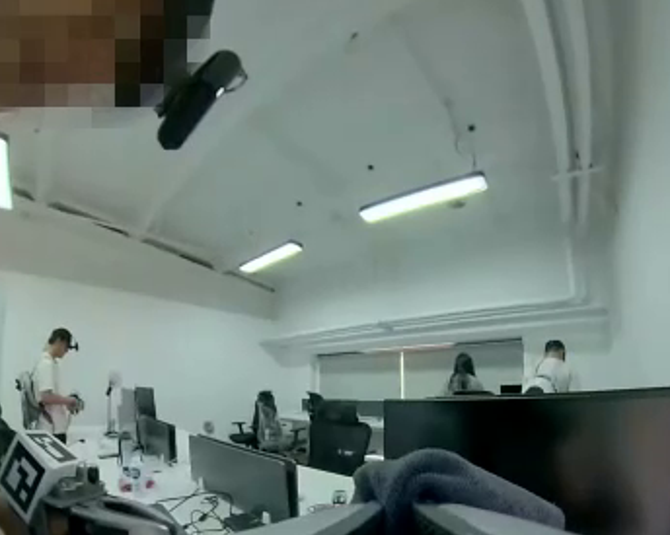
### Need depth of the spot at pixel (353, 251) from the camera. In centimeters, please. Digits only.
433.1

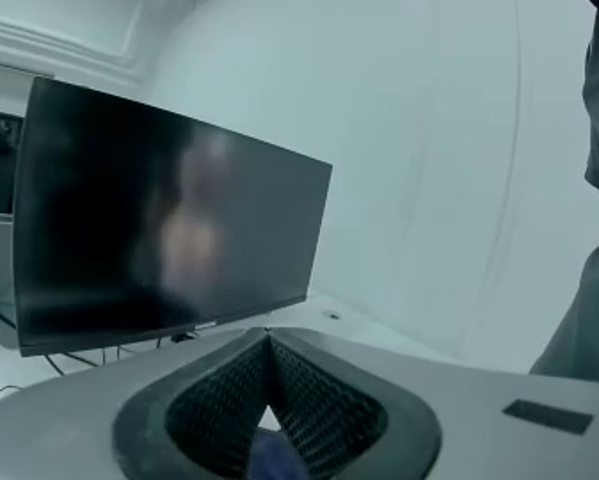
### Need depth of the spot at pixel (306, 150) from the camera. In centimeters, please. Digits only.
116.4

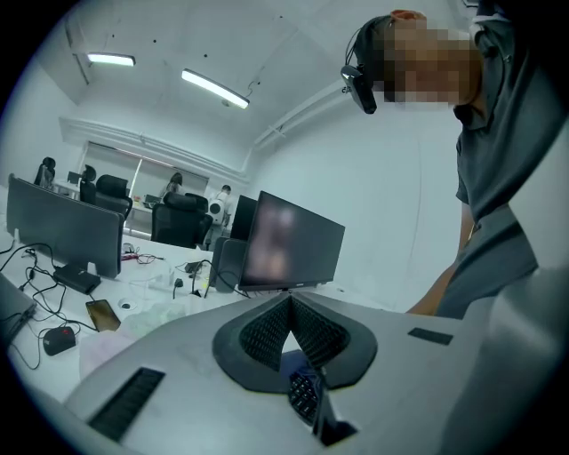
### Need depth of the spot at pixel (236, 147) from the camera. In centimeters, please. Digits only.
274.0

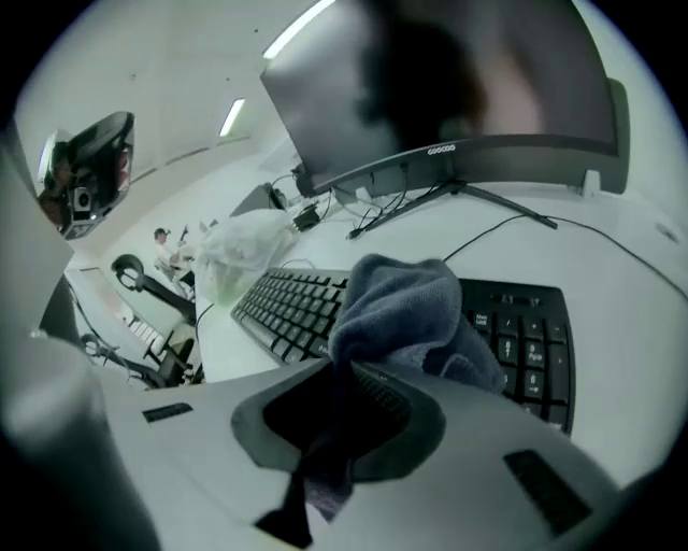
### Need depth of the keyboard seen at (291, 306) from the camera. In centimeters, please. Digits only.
20.6

